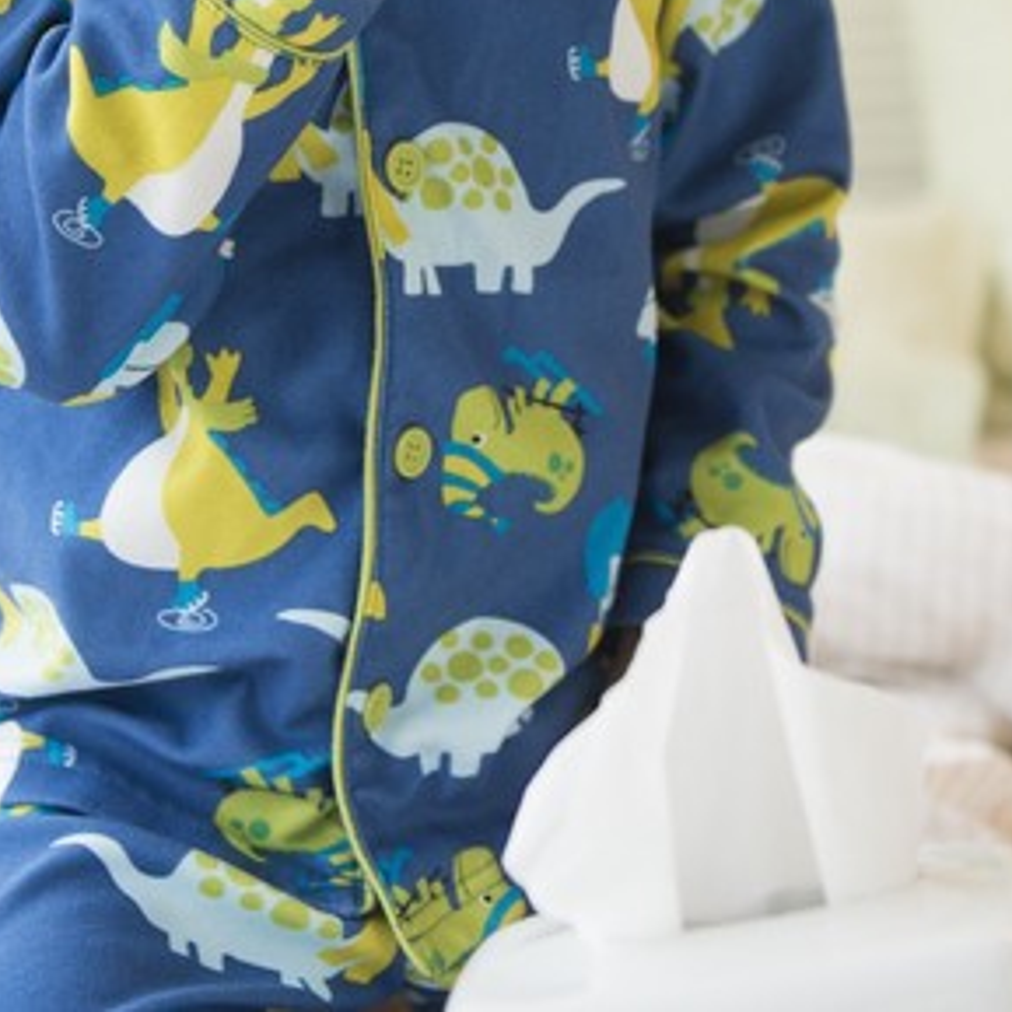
> The spot at pixel x=411, y=551 — depth? Answer in a sentence.
The spot at pixel x=411, y=551 sits 1.32 metres from the camera.
> Depth to the pajama sleeve seen at x=740, y=190, please. Answer in a sentence.
In this image, the depth of the pajama sleeve seen at x=740, y=190 is roughly 1.46 metres.
> Could you figure out which of the blue pajama top seen at x=330, y=243 and the white tissue seen at x=719, y=775 is farther away? Answer in a sentence.
For the blue pajama top seen at x=330, y=243 versus the white tissue seen at x=719, y=775, the deeper object is the blue pajama top.
> Say which is nearer to the lens: the spot at pixel x=842, y=635 or the spot at pixel x=467, y=292. Answer in a sentence.
Between the spot at pixel x=842, y=635 and the spot at pixel x=467, y=292, the one that comes first in depth is the spot at pixel x=467, y=292.
> Calculate the distance from the white tissue seen at x=719, y=775 to the pajama sleeve seen at x=740, y=190. Answer in a sentence.
Measured in 3D, the distance from the white tissue seen at x=719, y=775 to the pajama sleeve seen at x=740, y=190 is 0.36 metres.
> How far is it from the blue pajama top seen at x=330, y=243 over to the spot at pixel x=411, y=551? Answer in a sentence.
The blue pajama top seen at x=330, y=243 and the spot at pixel x=411, y=551 sit about 0.10 metres from each other.
> Using depth, how far is the spot at pixel x=842, y=635 from the spot at pixel x=467, y=292? Answer in a sentence.
From the spot at pixel x=842, y=635 to the spot at pixel x=467, y=292 it is 0.53 metres.
